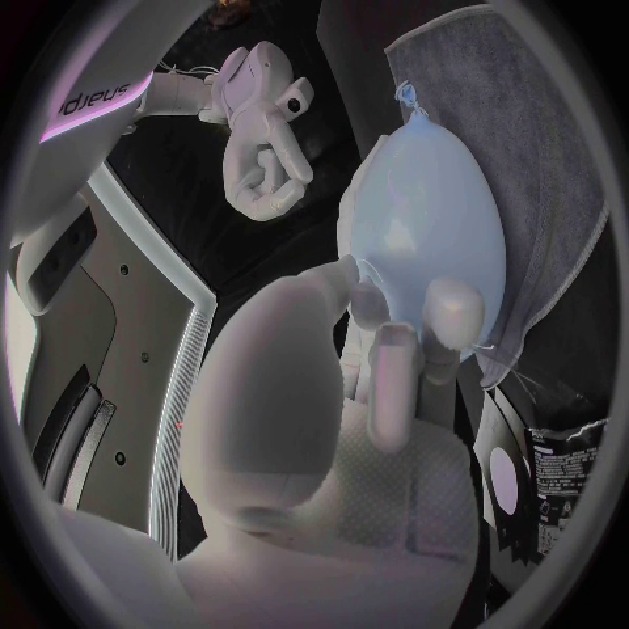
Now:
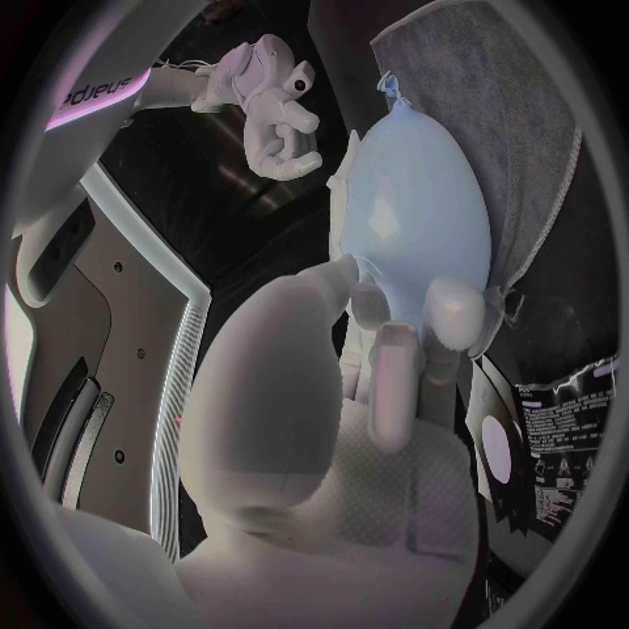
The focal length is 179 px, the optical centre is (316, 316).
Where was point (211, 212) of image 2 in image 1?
[218, 219]
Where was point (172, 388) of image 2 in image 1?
[174, 394]
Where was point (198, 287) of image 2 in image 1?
[204, 293]
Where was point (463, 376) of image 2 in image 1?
[472, 402]
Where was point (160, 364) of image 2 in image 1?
[164, 369]
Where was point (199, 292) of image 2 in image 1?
[205, 298]
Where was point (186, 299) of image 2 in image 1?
[192, 304]
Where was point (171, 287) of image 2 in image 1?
[176, 292]
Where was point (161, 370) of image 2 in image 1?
[165, 374]
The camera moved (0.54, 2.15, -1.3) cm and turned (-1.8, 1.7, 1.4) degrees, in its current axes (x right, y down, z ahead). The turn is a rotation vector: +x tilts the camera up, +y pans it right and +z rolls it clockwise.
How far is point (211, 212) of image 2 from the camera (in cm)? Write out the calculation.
Match in image 1: (218, 219)
Lens distortion: too large to triangulate
Depth ≈ 100.8 cm
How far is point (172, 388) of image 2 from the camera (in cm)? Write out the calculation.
Match in image 1: (174, 394)
Lens distortion: too large to triangulate
Depth ≈ 107.7 cm
